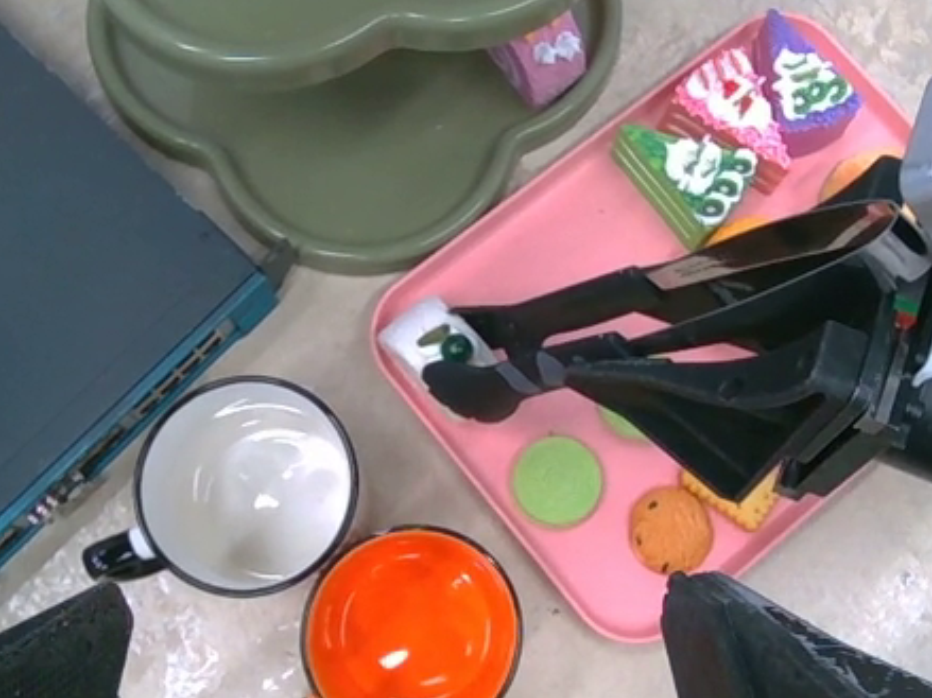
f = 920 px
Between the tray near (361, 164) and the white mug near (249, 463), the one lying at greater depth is the tray.
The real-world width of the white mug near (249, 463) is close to 89 millimetres.
